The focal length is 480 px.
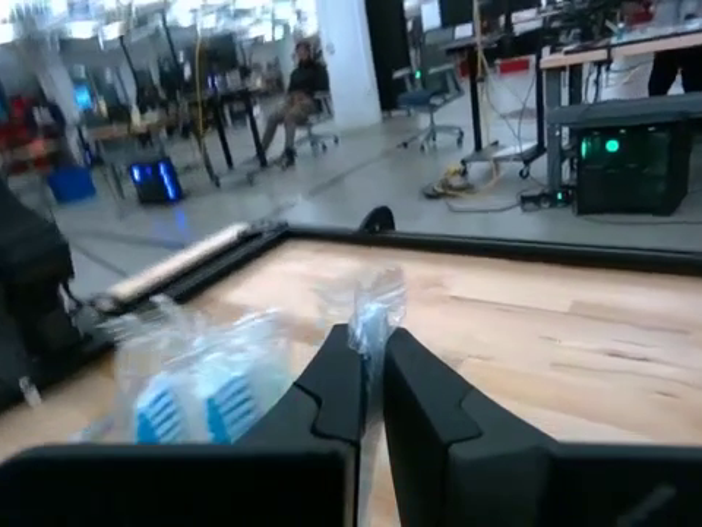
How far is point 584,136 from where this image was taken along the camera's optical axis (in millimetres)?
2835

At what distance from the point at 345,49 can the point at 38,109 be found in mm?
3627

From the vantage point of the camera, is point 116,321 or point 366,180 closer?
point 116,321

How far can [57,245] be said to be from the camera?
0.472m

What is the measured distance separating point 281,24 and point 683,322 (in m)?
5.921

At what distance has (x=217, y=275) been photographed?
640 millimetres

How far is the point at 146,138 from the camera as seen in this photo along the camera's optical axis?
5.389 m

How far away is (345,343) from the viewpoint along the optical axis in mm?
95

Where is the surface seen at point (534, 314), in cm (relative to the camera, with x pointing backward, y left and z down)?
(-42.1, -15.9, 4.4)

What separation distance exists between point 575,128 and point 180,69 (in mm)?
4275

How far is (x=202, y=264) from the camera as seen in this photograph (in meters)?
0.685

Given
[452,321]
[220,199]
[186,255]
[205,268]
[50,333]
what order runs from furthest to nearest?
[220,199] → [186,255] → [205,268] → [50,333] → [452,321]

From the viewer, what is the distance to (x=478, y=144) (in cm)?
411.1

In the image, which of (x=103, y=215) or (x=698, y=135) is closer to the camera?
(x=698, y=135)

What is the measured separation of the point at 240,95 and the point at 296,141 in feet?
3.090

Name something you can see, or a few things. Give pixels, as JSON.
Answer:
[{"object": "bag", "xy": [201, 384]}]

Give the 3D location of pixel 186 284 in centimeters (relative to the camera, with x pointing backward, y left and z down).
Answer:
(-61.9, 21.9, 2.8)

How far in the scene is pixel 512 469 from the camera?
43mm
